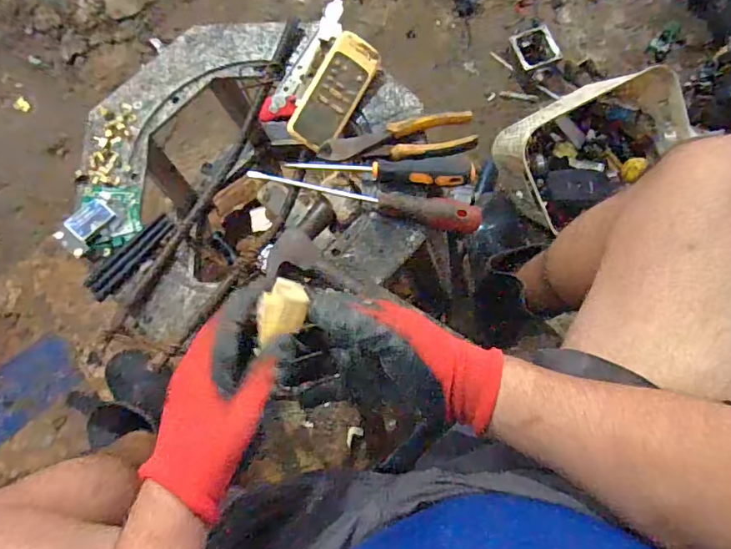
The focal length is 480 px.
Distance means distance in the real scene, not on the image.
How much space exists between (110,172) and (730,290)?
23.97 inches

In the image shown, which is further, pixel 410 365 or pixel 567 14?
pixel 567 14

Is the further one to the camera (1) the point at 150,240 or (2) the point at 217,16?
(2) the point at 217,16

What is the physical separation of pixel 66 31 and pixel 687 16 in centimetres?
127.6

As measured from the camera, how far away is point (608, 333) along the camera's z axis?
1.312 feet

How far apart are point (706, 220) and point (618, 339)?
11.2cm

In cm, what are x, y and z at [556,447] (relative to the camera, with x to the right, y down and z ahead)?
(13.1, 11.8, 32.8)

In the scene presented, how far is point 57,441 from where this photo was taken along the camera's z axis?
2.729 feet

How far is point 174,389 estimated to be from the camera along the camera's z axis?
362 mm

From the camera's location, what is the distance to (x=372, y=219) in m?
0.530

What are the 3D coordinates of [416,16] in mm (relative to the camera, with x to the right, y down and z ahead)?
(105, -524, 959)

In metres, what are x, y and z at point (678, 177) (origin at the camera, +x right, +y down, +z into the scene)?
(0.248, -0.077, 0.367)

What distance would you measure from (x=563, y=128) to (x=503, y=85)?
7.82 inches

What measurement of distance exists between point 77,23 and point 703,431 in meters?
1.312

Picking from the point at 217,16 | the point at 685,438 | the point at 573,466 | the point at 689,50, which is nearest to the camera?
the point at 685,438

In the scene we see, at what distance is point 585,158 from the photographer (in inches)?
30.89

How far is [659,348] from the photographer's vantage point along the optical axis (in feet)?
1.187

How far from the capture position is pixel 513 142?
73.5cm

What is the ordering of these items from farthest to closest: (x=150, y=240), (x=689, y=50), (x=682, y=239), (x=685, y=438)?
(x=689, y=50), (x=150, y=240), (x=682, y=239), (x=685, y=438)

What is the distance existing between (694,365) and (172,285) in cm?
48.5

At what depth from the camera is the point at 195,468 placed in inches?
13.07

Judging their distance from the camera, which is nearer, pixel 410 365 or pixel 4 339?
pixel 410 365

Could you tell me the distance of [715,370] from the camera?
0.337 metres
